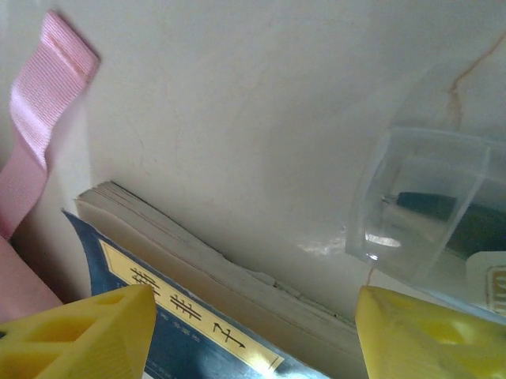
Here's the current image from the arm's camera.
the pink strap at (47, 86) camera depth:
5.1 inches
Image vertical correction to aim the jaws at the pink strap at (47, 86):
up
L/R of the pink strap at (47, 86) w.r.t. gripper:
left
